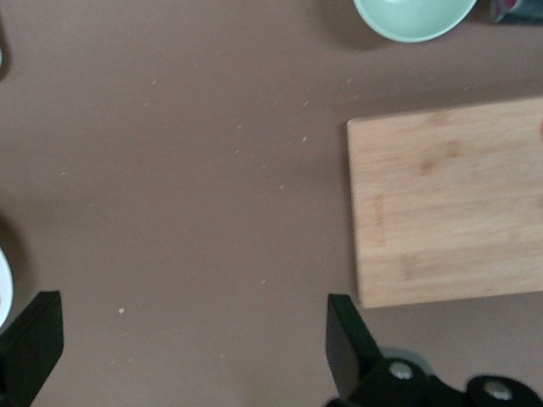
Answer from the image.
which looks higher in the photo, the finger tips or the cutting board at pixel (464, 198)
The cutting board at pixel (464, 198)
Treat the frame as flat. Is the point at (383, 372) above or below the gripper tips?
Below
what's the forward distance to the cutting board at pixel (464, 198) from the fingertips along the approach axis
334 millimeters
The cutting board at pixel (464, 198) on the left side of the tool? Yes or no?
No
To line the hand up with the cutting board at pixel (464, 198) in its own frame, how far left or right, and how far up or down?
279 millimeters right, 43 millimeters down
